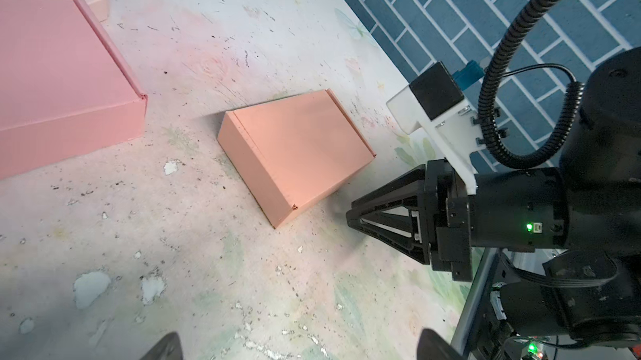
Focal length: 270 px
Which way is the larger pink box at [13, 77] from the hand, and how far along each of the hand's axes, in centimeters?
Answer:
left 17.5 / up 6.9 / forward 12.1
